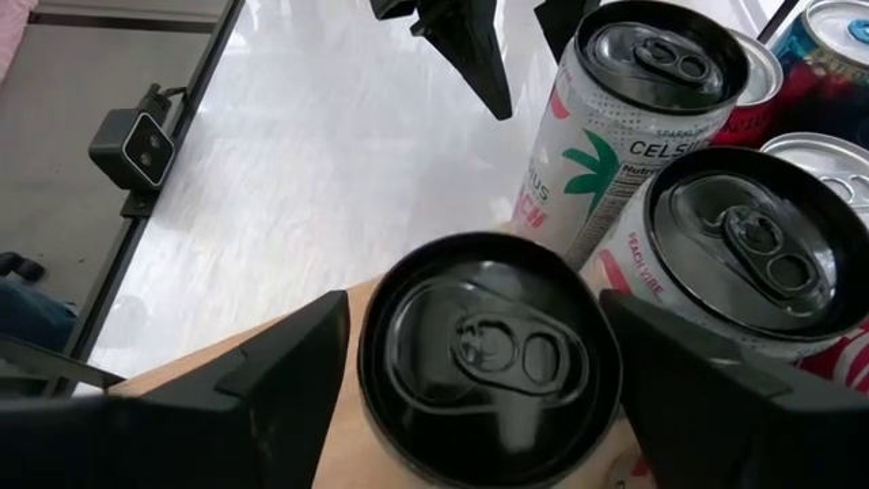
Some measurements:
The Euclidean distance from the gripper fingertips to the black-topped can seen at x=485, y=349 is 1.5 cm.
